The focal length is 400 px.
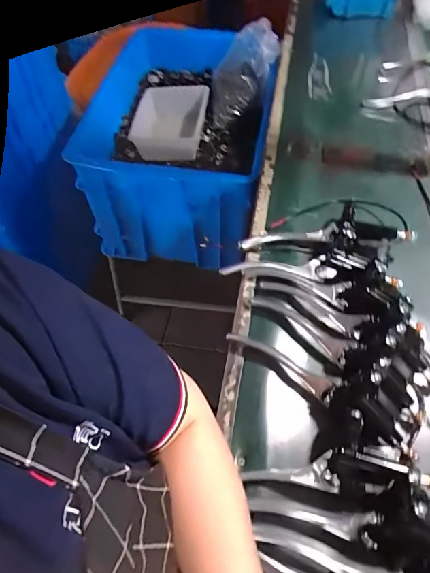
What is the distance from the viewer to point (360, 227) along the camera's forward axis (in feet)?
1.867

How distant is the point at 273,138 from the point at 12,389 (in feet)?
2.118

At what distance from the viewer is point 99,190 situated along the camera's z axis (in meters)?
0.829

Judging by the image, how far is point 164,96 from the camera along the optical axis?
0.980 meters

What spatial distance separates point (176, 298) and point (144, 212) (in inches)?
18.92

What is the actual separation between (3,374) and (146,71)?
1113 millimetres

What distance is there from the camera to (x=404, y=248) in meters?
0.591

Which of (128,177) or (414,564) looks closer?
(414,564)

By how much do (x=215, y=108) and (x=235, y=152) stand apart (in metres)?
0.110

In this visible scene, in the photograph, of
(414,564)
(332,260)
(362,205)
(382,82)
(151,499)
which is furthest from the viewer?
(382,82)

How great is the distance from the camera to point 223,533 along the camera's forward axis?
31.6 cm

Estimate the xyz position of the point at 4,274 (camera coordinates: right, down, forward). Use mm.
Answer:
(-117, -7, 224)

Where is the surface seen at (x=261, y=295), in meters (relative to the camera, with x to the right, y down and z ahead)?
(0.062, 0.011, 0.538)

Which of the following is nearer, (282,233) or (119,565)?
(119,565)

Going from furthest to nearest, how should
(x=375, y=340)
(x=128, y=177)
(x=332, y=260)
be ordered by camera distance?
(x=128, y=177) > (x=332, y=260) > (x=375, y=340)

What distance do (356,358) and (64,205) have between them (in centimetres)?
76.9

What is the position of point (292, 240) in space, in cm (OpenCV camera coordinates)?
(10.9, -6.5, 56.9)

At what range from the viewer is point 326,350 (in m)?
0.485

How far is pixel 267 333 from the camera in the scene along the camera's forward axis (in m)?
0.513

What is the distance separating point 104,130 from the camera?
35.87 inches

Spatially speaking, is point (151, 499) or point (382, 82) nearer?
point (151, 499)

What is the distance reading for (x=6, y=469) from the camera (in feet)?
0.659

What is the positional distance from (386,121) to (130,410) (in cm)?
80.1
